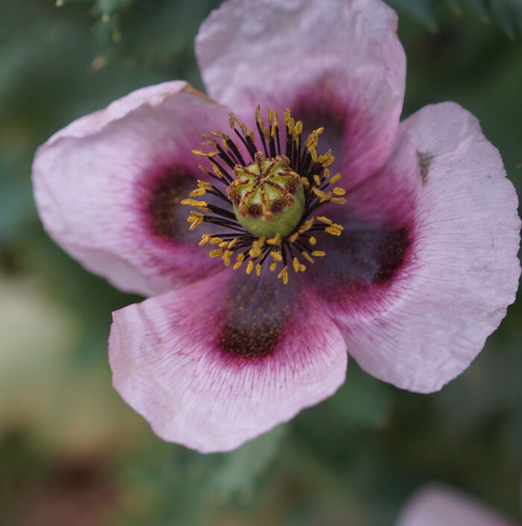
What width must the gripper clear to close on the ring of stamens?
The true width of the ring of stamens is 33 millimetres.

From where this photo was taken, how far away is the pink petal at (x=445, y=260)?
Relative to the camera, the pink petal at (x=445, y=260) sits at a depth of 187 millimetres.

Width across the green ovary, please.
To fit around the green ovary, the fingers should spread 13 millimetres.

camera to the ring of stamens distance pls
In camera coordinates, the ring of stamens has a depth of 207 millimetres.

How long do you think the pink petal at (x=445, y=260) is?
Along its longest axis, the pink petal at (x=445, y=260) measures 50 millimetres.

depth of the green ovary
The depth of the green ovary is 204 millimetres.

